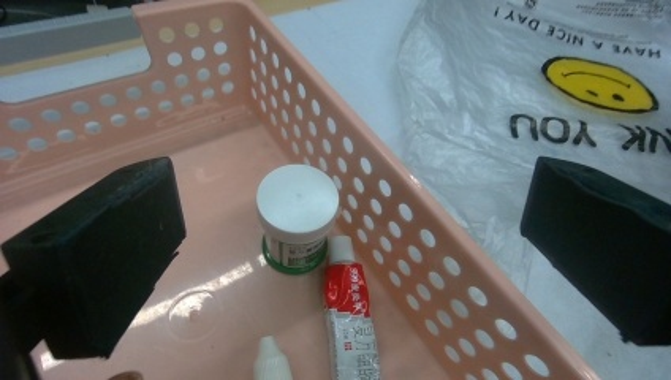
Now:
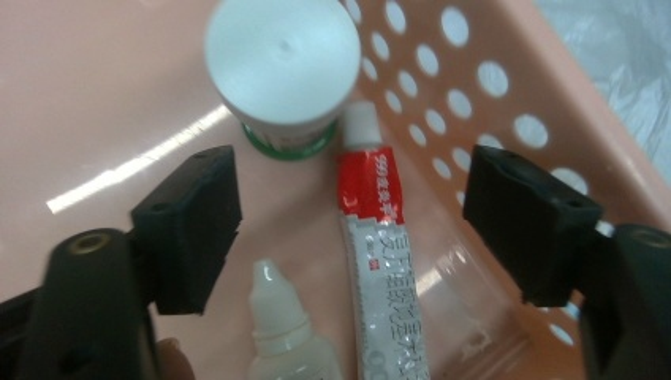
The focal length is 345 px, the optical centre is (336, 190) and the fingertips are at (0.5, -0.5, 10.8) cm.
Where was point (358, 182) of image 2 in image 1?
[338, 285]
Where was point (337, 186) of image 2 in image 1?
[324, 291]
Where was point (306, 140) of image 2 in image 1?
[305, 254]
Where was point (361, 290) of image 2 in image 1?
[338, 367]
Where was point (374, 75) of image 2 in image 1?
[349, 219]
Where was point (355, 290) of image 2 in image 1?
[333, 369]
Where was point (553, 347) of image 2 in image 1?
out of view
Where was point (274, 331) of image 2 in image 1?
out of view
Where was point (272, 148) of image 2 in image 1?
[282, 263]
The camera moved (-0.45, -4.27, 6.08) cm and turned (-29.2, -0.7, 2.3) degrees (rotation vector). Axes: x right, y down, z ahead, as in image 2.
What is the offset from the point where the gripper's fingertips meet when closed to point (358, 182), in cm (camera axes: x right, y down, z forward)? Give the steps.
Match in image 1: (338, 285)
Lens distortion: small
Corrected for the turn = (338, 285) rotated by (29.2, 0.7, -2.3) degrees = (342, 105)
Disparity in y = 105 - 182 = -77 px
Pixels from centre = 105 - 190 = -85 px
Depth = (focal length * move down - pixels from centre * move ahead) / disparity = (345 * (-4.27) - (-85) * 6.08) / (-77) = (-1473.15 - (-516.8)) / (-77) = -956.35 / (-77) = 12.4 cm
Right of the camera = (x - centre x) * depth / focal length = (358 - 336) * 12.4 / 345 = 0.8 cm
Down from the camera = (y - centre y) * depth / focal length = (182 - 190) * 12.4 / 345 = -0.3 cm
From the fingertips = (right, down, depth) - fingertips = (0.8, -0.3, 12.4) - (0.5, -0.5, 10.8) = (0.3, 0.2, 1.6) cm
Between the fingers? no
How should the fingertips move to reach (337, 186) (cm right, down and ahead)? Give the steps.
Match in image 1: (324, 291)
Lens distortion: small
Corrected for the turn = (324, 291) rotated by (29.2, 0.7, -2.3) degrees = (329, 111)
Disparity in y = 111 - 186 = -75 px
Pixels from centre = 111 - 190 = -79 px
Depth = (focal length * move down - pixels from centre * move ahead) / disparity = (345 * (-4.27) - (-79) * 6.08) / (-75) = (-1473.15 - (-480.32)) / (-75) = -992.83 / (-75) = 13.2 cm
Right of the camera = (x - centre x) * depth / focal length = (337 - 336) * 13.2 / 345 = 0.0 cm
Down from the camera = (y - centre y) * depth / focal length = (186 - 190) * 13.2 / 345 = -0.2 cm
From the fingertips = (right, down, depth) - fingertips = (0.0, -0.2, 13.2) - (0.5, -0.5, 10.8) = (-0.5, 0.3, 2.4) cm
Between the fingers? no
